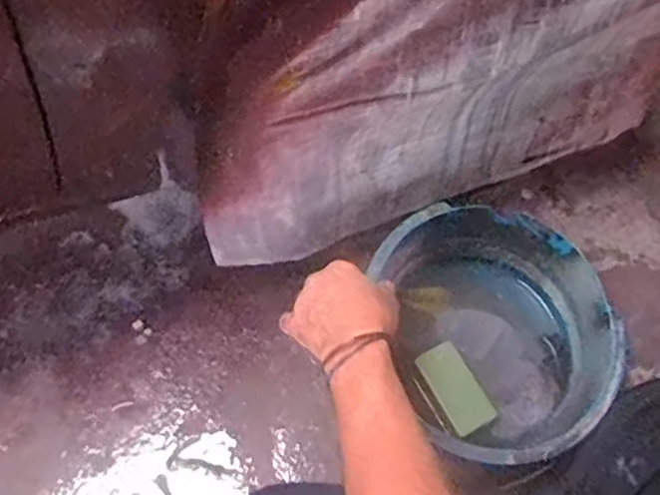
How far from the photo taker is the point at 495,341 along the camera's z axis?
0.766m

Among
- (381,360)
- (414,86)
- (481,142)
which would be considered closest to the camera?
(381,360)

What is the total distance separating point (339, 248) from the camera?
0.907 m

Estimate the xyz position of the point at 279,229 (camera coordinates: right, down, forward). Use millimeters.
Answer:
(-59, -22, 790)

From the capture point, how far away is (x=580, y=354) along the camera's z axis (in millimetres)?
699

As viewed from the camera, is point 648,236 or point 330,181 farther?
point 648,236

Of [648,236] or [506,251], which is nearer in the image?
[506,251]

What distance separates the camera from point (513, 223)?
0.731 metres

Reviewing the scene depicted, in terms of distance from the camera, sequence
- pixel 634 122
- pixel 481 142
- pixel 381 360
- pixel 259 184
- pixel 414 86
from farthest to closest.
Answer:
pixel 634 122
pixel 481 142
pixel 259 184
pixel 414 86
pixel 381 360

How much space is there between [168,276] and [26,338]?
0.668 ft

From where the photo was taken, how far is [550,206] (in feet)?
3.163

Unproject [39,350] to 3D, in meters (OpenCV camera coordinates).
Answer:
(-0.388, 0.138, 0.893)

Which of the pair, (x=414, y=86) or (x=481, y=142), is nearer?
(x=414, y=86)

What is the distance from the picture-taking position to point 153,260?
947 millimetres

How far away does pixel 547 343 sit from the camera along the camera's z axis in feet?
2.435

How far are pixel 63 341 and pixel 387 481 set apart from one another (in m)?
0.603

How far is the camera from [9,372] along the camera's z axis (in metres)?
0.878

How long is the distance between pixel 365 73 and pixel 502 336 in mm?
350

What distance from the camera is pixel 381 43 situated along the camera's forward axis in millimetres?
569

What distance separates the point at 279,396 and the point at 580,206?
1.665 ft

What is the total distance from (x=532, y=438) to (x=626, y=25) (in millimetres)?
437

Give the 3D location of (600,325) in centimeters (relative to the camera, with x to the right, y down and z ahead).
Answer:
(27.5, 7.9, 68.0)

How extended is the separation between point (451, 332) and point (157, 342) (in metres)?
0.392
